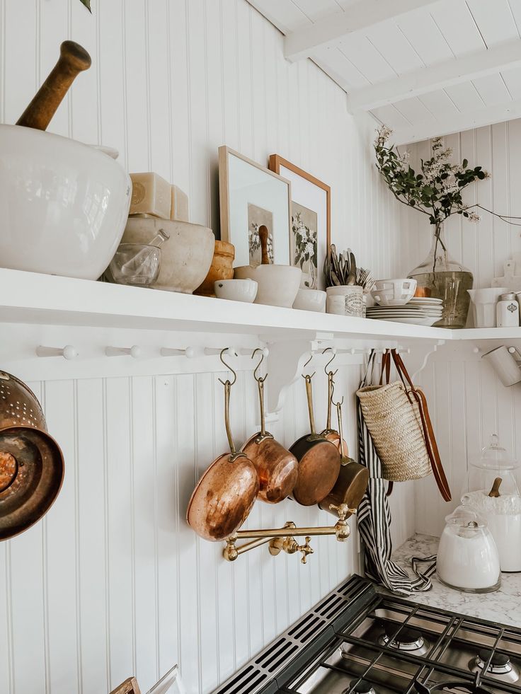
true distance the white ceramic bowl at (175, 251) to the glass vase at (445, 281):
1.3m.
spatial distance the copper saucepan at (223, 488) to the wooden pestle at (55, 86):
0.8m.
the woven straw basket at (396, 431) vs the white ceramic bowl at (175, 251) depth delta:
0.9m.
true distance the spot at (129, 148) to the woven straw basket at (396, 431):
1.1m.
